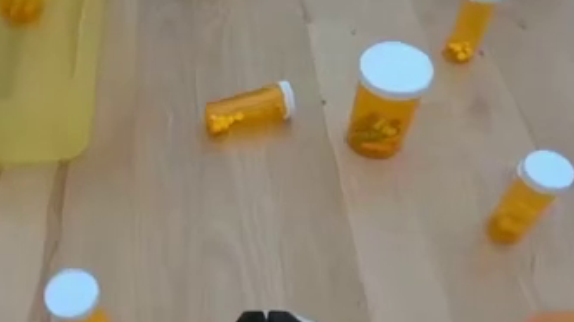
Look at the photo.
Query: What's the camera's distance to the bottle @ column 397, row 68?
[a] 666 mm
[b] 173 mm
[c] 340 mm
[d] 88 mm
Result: [c]
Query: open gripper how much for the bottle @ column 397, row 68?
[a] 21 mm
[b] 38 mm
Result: [b]
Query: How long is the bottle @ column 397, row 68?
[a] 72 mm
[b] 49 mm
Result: [a]
